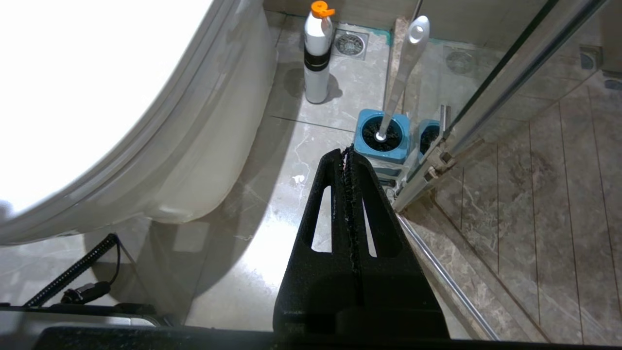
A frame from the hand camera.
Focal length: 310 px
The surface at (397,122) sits 607 mm from the camera.
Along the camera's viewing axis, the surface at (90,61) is 330 mm out.
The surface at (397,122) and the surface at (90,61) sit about 493 mm from each other.
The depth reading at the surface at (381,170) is 622 mm.
